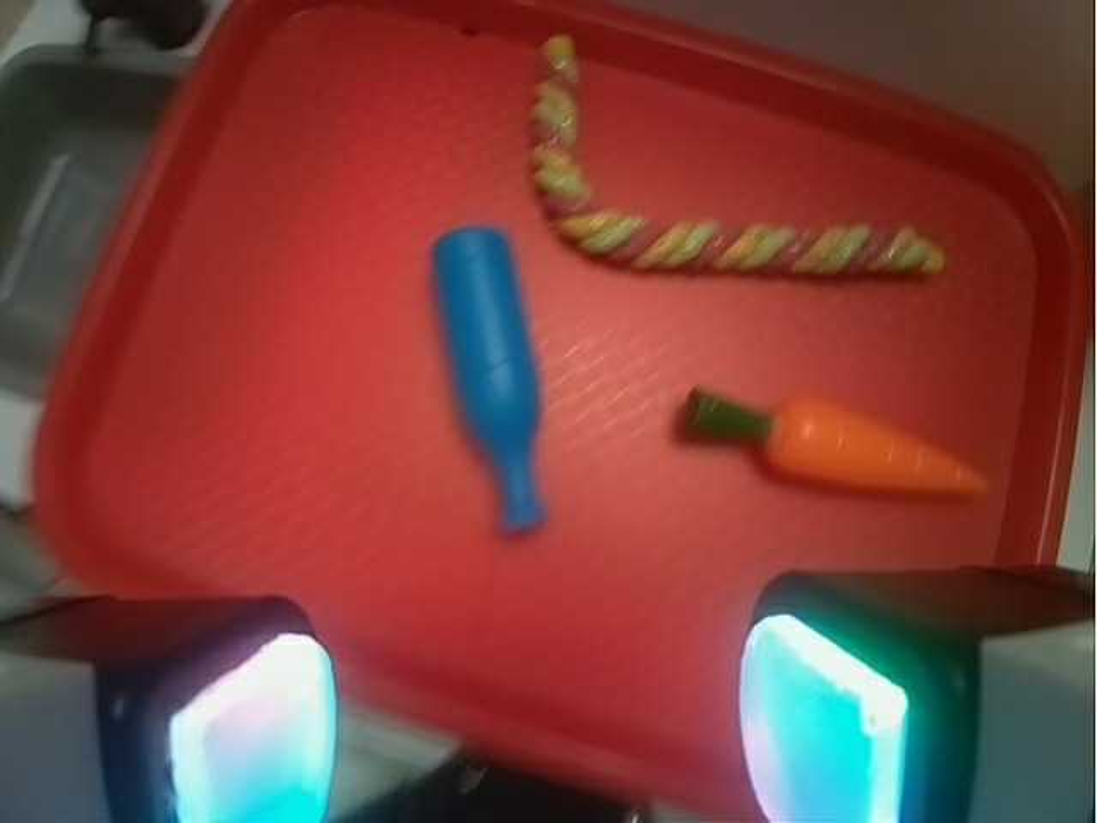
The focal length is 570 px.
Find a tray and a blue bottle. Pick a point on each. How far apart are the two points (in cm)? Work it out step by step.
Tray: at (259, 343), depth ≈ 23.6 cm
Blue bottle: at (485, 354), depth ≈ 19.8 cm
Gap in the image plane ≈ 9.8 cm
Depth gap = 23.6 − 19.8 = 3.8 cm
Straight-line distance = √(gap in the image plane² + depth gap²) = √(9.8² + 3.8²) = 10.5 cm
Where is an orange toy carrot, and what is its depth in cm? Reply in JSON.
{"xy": [859, 446], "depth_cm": 20.8}
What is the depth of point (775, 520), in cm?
22.0
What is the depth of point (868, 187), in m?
0.238
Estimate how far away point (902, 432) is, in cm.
22.3
